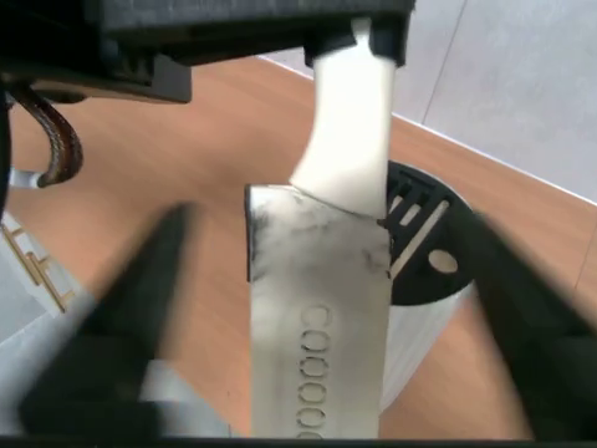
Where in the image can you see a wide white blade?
(312, 324)

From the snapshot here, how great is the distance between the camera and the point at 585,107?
21.84 inches

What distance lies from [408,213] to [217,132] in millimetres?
483

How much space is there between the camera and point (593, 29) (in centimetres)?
50.6

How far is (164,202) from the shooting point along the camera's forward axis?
0.564 meters

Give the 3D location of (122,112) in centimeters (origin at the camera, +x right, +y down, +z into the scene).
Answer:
(-31.7, -20.1, 72.9)

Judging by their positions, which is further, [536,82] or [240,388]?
[536,82]

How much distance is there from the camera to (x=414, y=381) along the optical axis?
398mm

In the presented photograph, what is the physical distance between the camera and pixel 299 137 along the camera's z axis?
0.693 metres

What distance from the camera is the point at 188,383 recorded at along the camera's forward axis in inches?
15.20

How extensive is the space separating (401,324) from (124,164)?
1.719 feet

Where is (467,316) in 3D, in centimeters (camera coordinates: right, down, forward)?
(18.6, 10.2, 45.2)

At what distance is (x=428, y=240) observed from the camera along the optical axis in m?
0.271

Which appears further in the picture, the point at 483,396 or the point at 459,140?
the point at 459,140

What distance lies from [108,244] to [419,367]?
389mm

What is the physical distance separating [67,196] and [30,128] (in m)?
0.204

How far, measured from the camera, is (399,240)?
27.1cm

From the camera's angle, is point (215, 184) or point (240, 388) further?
point (215, 184)
